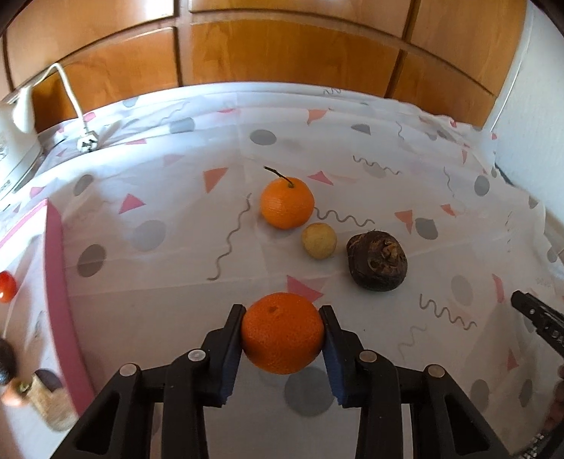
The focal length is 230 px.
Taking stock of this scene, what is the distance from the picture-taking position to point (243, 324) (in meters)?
0.092

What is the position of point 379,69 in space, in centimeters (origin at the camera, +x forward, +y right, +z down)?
(33.3, 17.8, -30.2)

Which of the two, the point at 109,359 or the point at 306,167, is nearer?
the point at 109,359

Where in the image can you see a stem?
(279,174)

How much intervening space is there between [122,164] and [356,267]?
9.88 inches

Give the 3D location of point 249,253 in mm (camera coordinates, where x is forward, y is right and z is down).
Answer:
(161, -22, 16)

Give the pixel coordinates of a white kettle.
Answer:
(2,152)

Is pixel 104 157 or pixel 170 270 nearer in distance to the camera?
pixel 170 270

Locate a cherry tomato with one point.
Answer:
(5, 286)

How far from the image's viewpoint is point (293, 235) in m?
0.176

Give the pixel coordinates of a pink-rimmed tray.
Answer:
(55, 270)

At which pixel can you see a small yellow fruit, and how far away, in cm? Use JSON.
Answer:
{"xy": [319, 240], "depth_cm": 15.5}

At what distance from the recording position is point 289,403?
10.1 centimetres

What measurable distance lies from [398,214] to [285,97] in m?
0.239

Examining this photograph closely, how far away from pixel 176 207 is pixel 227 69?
10.68 inches

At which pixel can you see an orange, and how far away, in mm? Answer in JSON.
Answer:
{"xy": [283, 333], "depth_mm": 85}

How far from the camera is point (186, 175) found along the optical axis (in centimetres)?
20.5

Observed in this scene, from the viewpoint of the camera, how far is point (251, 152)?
235mm

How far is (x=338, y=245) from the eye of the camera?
0.576ft

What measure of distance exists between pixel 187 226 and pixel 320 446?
174 mm

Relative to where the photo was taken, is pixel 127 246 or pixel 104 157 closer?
pixel 127 246

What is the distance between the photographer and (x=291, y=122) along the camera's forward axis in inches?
10.39

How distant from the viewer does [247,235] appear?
17.1 centimetres
